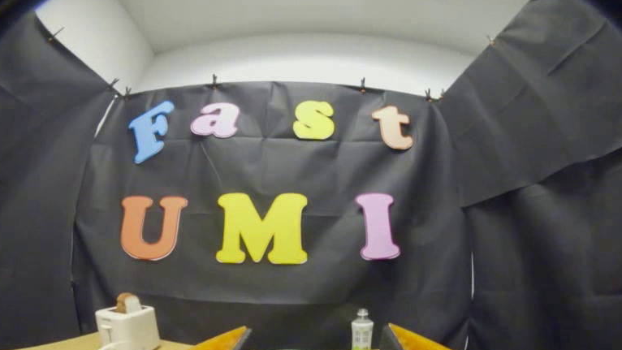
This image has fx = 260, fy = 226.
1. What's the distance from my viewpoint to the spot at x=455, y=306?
About 0.837 meters
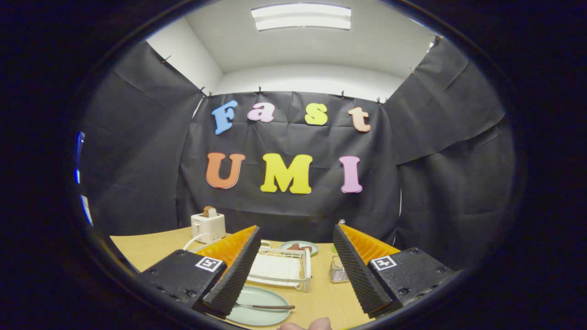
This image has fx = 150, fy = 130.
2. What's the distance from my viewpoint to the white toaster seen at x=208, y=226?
About 0.566 meters
